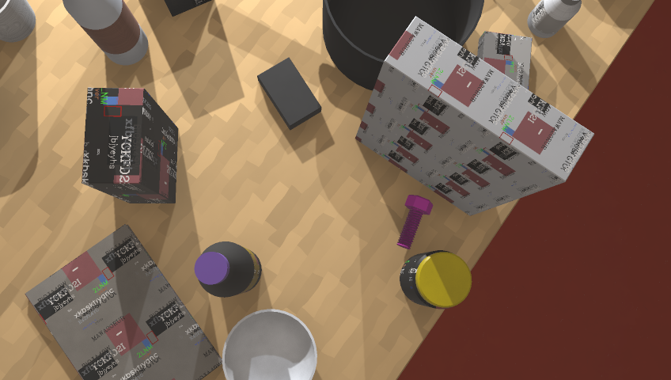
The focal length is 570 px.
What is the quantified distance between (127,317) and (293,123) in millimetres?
327

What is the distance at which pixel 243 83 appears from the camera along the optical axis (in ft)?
2.594

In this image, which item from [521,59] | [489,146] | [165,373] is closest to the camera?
[489,146]

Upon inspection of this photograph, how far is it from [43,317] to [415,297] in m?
0.466

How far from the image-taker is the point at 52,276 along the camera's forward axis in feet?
2.386

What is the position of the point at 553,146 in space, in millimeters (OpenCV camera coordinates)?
(191, -38, 500)

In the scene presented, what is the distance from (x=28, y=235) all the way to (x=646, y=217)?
1.707 m

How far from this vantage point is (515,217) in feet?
5.737

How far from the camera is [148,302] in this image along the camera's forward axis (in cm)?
72.9

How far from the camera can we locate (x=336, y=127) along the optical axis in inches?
31.05

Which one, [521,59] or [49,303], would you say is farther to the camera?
[521,59]

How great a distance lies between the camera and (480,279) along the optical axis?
1.715m

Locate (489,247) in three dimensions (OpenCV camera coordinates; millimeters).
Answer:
(466, 174, 1730)

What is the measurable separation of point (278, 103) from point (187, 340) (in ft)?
1.078

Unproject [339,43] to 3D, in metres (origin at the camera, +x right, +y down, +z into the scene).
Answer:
(0.005, -0.183, 0.714)

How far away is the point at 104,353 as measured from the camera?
71.7cm

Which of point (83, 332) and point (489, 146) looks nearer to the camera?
point (489, 146)

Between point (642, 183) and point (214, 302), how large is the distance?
1537 millimetres

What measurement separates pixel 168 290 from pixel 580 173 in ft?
4.739

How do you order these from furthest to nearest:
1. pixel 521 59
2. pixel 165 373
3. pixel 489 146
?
1. pixel 521 59
2. pixel 165 373
3. pixel 489 146

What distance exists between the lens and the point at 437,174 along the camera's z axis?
70.1cm

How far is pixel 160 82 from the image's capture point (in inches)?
30.87
